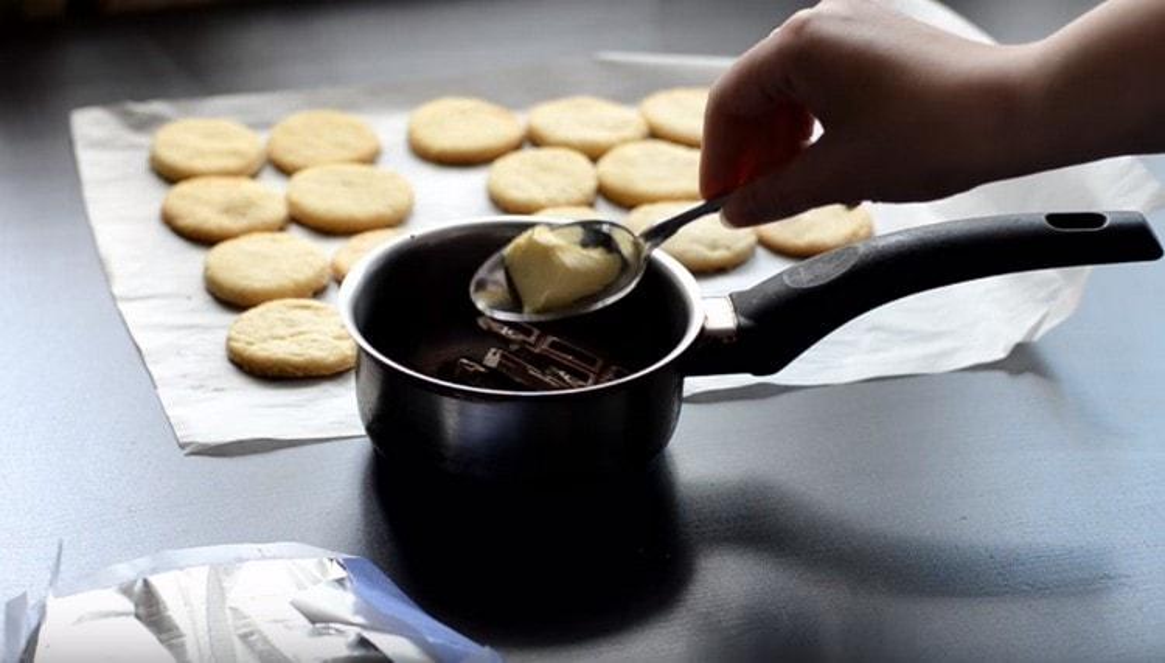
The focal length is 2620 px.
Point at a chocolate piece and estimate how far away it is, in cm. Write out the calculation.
Pixel: (535, 361)
Opposite edges: (460, 359), (626, 373)
Apparent size = √((626 − 460)² + (373 − 359)²) = 167 px
True size ≈ 5.9 cm
Distance = focal length × true size ÷ apparent size = 2620 × 5.9 ÷ 167 = 92.6 cm
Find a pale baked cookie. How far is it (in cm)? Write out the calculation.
Pixel: (698, 238)
Opposite edges: (631, 213), (751, 256)
Apparent size = √((751 − 631)² + (256 − 213)²) = 127 px
True size ≈ 5.3 cm
Distance = focal length × true size ÷ apparent size = 2620 × 5.3 ÷ 127 = 109.3 cm
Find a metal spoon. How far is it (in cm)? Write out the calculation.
Pixel: (600, 236)
Opposite edges: (476, 305), (724, 199)
Apparent size = √((724 − 476)² + (305 − 199)²) = 270 px
True size ≈ 9.7 cm
Distance = focal length × true size ÷ apparent size = 2620 × 9.7 ÷ 270 = 94.1 cm
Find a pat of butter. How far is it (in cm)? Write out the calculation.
Pixel: (556, 267)
Opposite edges: (507, 267), (620, 267)
Apparent size = 620 − 507 = 113 px
True size ≈ 4.0 cm
Distance = focal length × true size ÷ apparent size = 2620 × 4.0 ÷ 113 = 92.7 cm
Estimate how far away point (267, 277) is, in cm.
104.2
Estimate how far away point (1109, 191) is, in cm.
106.8
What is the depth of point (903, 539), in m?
0.884
